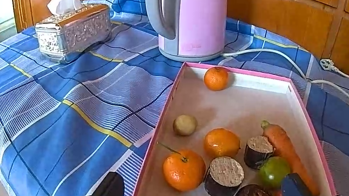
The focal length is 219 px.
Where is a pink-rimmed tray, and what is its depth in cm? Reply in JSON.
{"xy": [299, 105], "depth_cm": 29.9}
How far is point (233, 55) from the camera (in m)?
0.456
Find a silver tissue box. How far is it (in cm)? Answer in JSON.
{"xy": [74, 32], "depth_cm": 39.0}
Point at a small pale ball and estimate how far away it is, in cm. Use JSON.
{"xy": [184, 124], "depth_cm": 24.8}
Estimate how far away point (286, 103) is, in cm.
33.5
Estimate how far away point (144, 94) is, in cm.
32.0
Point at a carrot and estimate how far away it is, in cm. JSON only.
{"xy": [286, 150], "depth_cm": 22.2}
